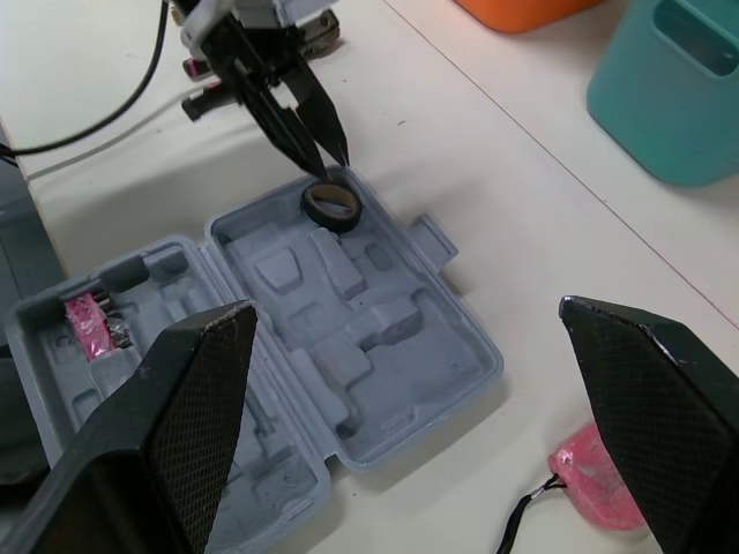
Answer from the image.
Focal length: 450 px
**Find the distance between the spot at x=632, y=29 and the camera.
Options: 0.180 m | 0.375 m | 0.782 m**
0.375 m

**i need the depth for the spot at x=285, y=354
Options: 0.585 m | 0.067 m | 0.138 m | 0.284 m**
0.284 m

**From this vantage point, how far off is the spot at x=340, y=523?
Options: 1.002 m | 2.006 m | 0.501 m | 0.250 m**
0.250 m

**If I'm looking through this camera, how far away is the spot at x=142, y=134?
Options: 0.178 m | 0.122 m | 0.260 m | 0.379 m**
0.379 m

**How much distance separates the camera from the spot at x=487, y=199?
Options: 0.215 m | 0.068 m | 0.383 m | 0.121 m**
0.383 m

